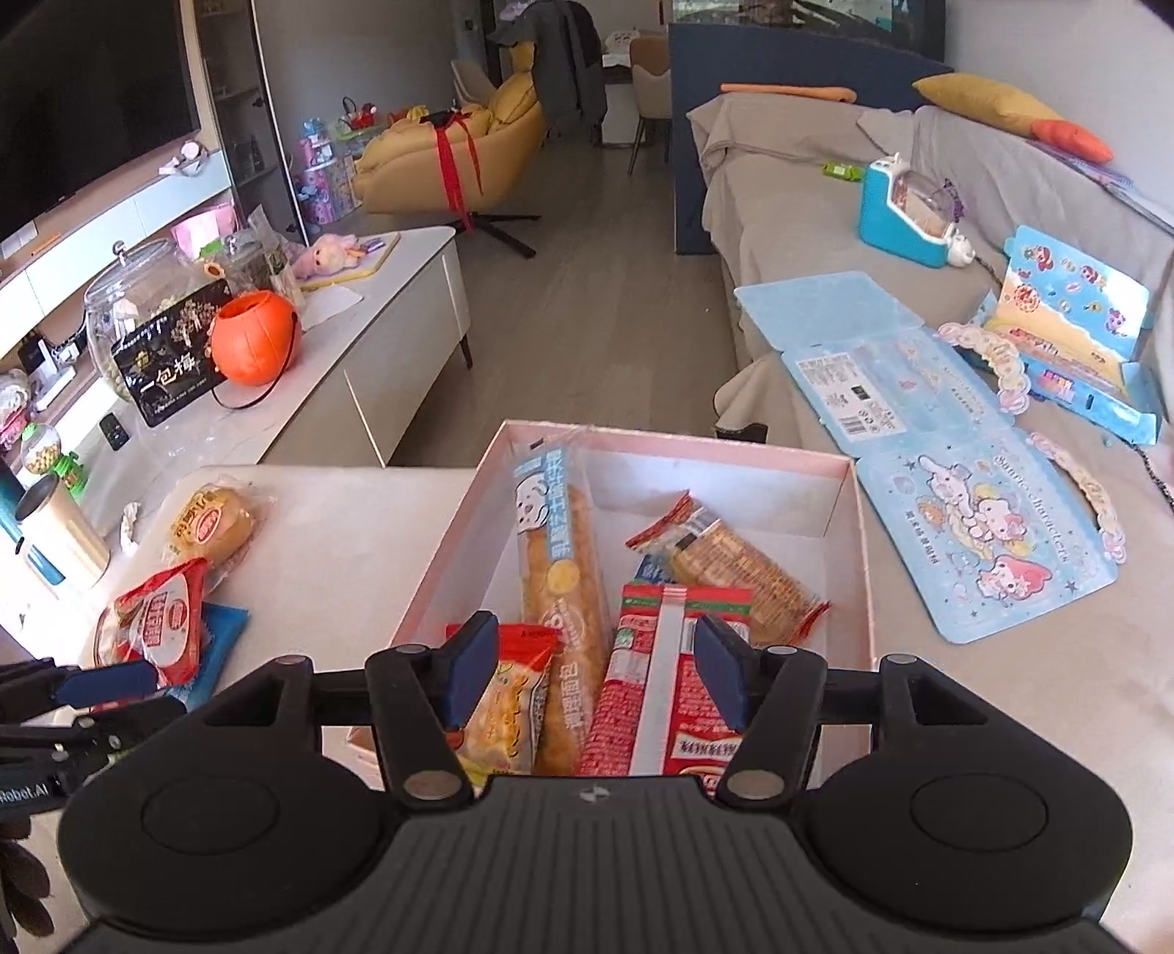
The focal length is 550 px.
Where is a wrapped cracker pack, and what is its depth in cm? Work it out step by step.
Position in the image: (727, 566)
Opposite edges: (660, 521), (803, 631)
Apparent size = sqrt((803 - 660)**2 + (631 - 521)**2) = 180 px
Physical size ~ 9.5 cm
Depth = focal length * physical size / apparent size = 550 * 9.5 / 180 = 29.0 cm
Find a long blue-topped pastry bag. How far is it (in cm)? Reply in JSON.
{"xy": [555, 558], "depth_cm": 24.7}
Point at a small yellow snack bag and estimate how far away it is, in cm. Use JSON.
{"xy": [507, 712], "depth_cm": 20.2}
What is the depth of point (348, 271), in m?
0.994
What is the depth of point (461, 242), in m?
2.135
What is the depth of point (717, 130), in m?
1.303
